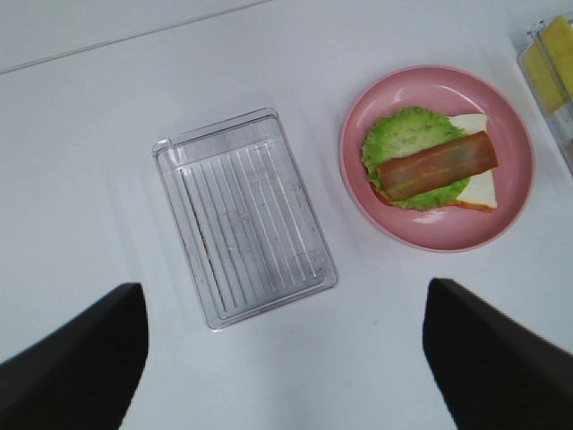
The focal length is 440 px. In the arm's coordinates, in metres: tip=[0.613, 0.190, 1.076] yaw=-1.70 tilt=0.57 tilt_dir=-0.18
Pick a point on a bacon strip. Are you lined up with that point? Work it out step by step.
Bacon strip: at (434, 167)
Where the gripper would land: (265, 293)
Offset right in the picture ≈ 0.174 m
Offset up in the picture ≈ 0.131 m
Picture right, in the arm's axes = (cos(yaw), sin(yaw)) = (cos(-1.70), sin(-1.70)) = (-0.129, -0.992)
Picture up, in the arm's axes = (-sin(yaw), cos(yaw)) = (0.992, -0.129)
Move = offset right × picture right + offset up × picture up = 0.174 × (-0.129, -0.992) + 0.131 × (0.992, -0.129) = (0.108, -0.190) m
Target = tip + move = (0.613, 0.190) + (0.108, -0.190) = (0.721, 0.000) m
Length of the move = √(0.108² + (-0.190)²) = 0.219 m
Lined up (within 0.02 m)? 0.219 ≥ 0.02, so no
